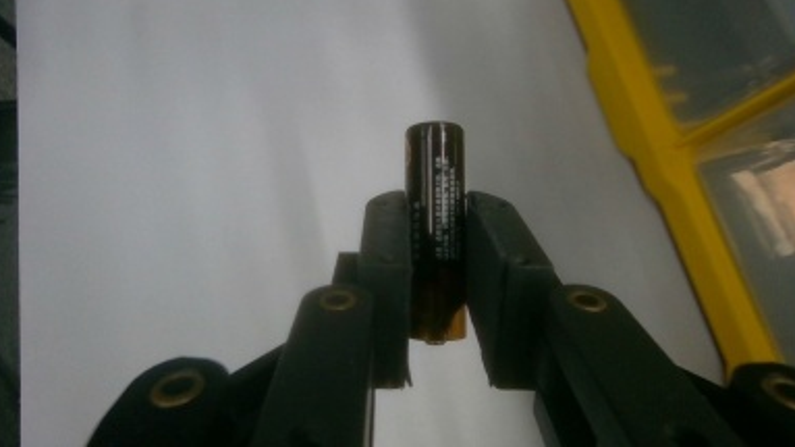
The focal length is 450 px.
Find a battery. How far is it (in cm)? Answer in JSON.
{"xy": [434, 221], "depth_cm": 9.1}
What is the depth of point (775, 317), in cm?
18.3
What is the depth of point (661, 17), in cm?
21.1
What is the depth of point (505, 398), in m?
0.186
